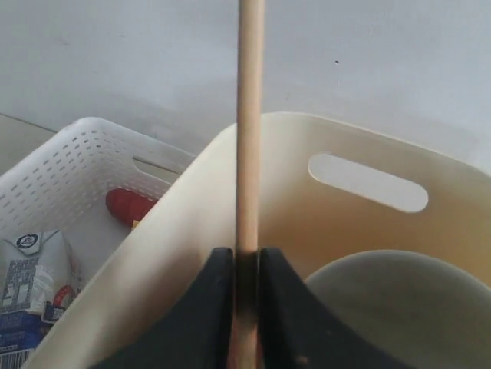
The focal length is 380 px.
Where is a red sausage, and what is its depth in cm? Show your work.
Pixel: (130, 206)
Edges: (119, 221), (134, 192)
Span in the image = sqrt((134 - 119)^2 + (221 - 192)^2) = 33 px
Real span: about 2.9 cm
Distance = focal length * real span / span in the image = 380 * 2.9 / 33 = 33.4 cm
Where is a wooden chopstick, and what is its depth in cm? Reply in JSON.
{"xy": [250, 116], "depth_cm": 9.5}
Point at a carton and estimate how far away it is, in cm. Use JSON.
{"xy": [31, 268], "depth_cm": 26.5}
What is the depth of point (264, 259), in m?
0.106
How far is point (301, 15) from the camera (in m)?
0.235
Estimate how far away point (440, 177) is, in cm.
22.4
